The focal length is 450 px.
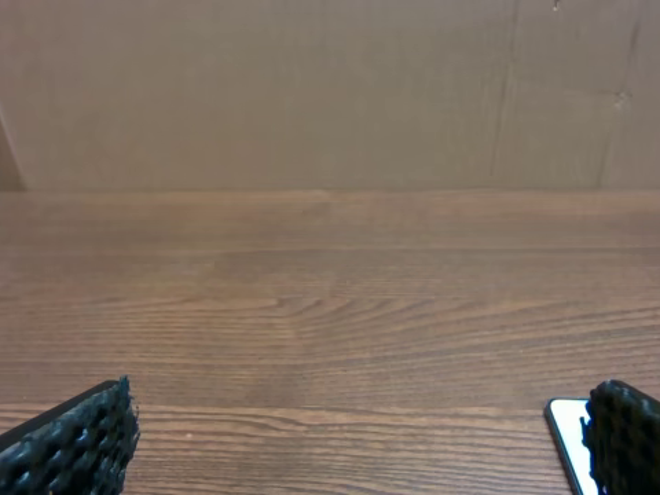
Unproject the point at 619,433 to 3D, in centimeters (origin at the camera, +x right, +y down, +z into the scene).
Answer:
(4.9, 3.1, 7.2)

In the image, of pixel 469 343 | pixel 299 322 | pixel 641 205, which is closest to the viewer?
pixel 469 343

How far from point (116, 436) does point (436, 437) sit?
227 millimetres

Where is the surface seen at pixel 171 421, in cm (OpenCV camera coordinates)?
(-10.3, 11.4, 29.4)

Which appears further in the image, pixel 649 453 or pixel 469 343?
pixel 469 343

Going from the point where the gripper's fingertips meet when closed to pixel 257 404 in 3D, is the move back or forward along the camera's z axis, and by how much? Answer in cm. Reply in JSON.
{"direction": "forward", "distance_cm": 20.8}

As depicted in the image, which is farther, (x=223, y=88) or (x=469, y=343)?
(x=223, y=88)

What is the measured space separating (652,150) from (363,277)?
0.440 m

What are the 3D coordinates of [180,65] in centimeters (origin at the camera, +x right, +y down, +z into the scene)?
(-18.5, -22.7, 56.1)

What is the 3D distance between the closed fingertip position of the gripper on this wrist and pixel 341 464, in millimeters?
192

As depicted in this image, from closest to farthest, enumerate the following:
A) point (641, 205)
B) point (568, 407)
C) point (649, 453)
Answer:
point (649, 453) → point (568, 407) → point (641, 205)

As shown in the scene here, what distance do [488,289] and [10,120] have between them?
0.647 meters

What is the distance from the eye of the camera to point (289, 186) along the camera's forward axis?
2.052ft

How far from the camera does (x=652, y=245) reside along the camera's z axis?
1.502 feet

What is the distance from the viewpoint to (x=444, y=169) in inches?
23.51

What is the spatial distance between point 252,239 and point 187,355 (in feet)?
0.600

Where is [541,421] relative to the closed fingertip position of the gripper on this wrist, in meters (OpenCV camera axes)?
(0.133, 0.078, 0.185)

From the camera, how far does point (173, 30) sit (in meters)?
0.543

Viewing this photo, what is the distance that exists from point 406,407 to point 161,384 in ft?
0.571

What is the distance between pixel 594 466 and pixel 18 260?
0.557 m

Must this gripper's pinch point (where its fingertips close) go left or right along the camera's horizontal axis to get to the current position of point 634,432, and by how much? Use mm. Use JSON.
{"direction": "right", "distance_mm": 46}

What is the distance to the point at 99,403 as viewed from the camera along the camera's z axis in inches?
3.41

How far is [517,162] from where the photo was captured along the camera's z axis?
586mm

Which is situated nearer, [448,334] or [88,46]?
[448,334]

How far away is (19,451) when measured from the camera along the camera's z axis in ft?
0.222

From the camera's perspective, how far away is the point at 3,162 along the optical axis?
64.3 cm

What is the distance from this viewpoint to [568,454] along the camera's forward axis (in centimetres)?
25.1
